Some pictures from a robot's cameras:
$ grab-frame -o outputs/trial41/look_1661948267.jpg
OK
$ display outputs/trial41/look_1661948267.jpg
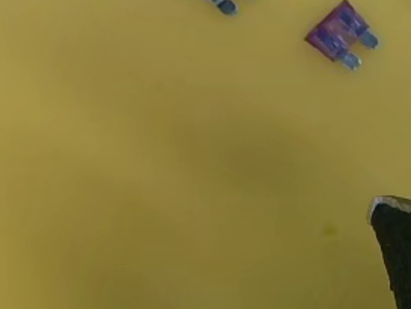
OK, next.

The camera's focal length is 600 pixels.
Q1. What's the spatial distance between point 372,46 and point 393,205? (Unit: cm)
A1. approx. 11.5cm

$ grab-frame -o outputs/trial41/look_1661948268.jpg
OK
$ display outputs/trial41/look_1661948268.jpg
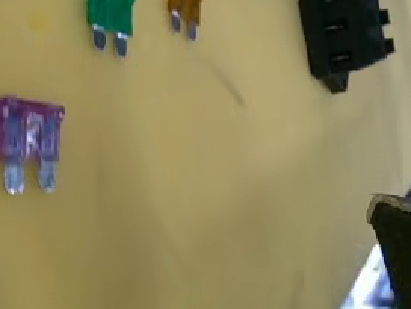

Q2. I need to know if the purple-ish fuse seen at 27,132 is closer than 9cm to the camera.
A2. nope

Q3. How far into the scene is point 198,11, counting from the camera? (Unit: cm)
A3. approx. 20.3cm

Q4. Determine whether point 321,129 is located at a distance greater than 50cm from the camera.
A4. nope

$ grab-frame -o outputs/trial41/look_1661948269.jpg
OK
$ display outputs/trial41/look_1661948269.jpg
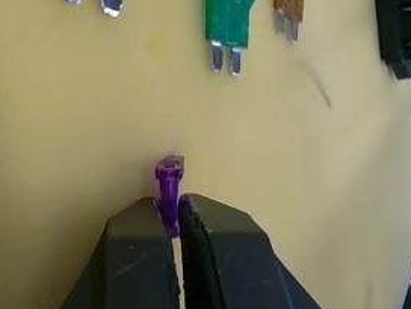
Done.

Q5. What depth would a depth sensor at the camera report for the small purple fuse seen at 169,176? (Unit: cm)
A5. approx. 10.4cm

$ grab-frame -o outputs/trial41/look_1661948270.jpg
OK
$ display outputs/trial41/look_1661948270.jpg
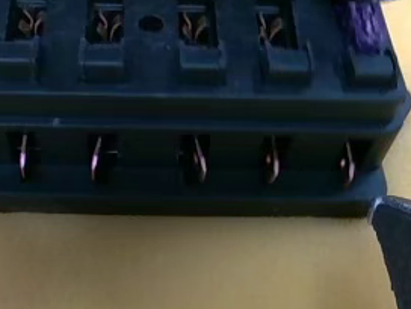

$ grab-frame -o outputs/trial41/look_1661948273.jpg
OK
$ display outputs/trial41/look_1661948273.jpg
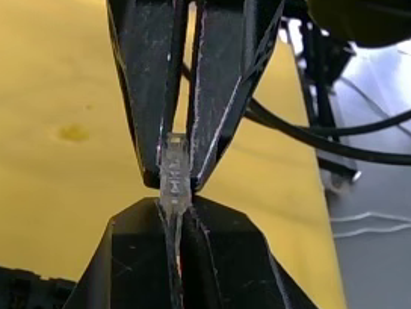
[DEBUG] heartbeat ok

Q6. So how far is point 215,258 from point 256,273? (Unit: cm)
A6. approx. 0.5cm

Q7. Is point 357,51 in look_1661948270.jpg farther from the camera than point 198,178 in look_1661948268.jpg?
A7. nope

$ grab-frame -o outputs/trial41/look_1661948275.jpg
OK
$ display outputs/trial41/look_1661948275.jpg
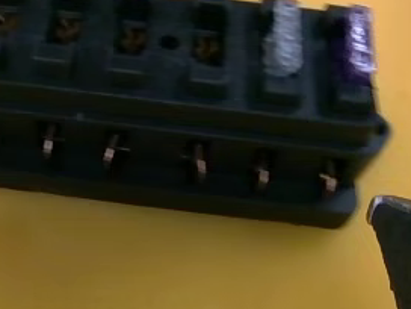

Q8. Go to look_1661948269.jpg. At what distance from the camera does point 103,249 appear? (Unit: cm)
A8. approx. 8.0cm

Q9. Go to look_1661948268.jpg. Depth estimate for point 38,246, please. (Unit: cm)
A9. approx. 12.1cm

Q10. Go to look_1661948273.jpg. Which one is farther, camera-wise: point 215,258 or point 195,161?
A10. point 195,161

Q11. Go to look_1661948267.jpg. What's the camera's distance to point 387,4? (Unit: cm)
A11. approx. 20.8cm

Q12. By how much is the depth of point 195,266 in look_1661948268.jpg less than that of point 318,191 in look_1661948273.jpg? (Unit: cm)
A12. 21.4cm

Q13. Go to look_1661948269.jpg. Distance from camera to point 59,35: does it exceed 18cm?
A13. nope

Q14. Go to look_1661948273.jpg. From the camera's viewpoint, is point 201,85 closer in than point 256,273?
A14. nope

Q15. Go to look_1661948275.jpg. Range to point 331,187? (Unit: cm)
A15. approx. 13.6cm

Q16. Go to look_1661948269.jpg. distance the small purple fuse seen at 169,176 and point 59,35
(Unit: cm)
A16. approx. 3.2cm

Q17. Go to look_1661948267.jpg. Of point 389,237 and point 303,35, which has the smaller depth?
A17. point 389,237

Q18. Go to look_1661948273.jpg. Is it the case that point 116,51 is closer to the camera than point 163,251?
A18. nope

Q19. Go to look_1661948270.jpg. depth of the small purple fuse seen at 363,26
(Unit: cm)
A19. approx. 11.1cm

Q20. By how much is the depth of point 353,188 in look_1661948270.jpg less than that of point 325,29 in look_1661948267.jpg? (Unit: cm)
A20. 8.2cm

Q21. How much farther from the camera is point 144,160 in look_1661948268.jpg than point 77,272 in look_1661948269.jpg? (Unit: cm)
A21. 7.8cm

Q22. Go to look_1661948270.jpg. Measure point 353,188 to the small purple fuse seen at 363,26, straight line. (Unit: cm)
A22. approx. 3.0cm

